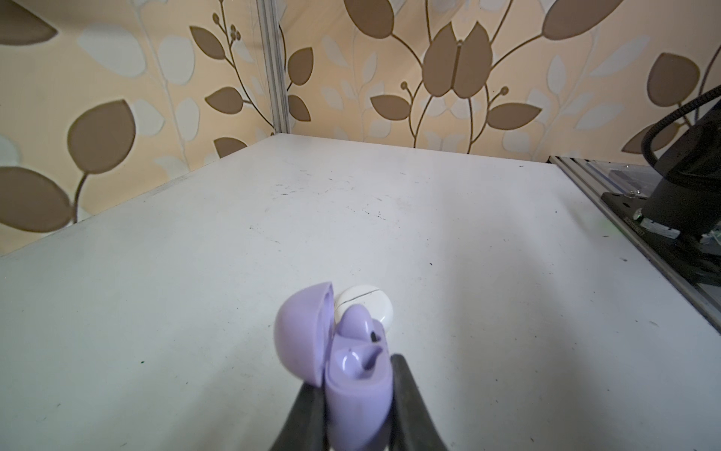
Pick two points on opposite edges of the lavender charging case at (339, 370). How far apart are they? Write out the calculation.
Real span ≈ 2.8 cm
Opposite edges: (314, 386), (386, 343)
Span in the image = √((386 - 314)² + (386 - 343)²) = 84 px
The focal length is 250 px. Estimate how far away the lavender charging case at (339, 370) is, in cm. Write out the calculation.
Distance = focal length · real span / span in the image = 250 · 2.8 / 84 = 8.3 cm
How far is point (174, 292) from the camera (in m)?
0.243
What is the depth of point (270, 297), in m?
0.241
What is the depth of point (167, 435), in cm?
15.3
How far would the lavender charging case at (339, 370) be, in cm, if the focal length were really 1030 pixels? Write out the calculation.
Distance = focal length · real span / span in the image = 1030 · 2.8 / 84 = 34.3 cm
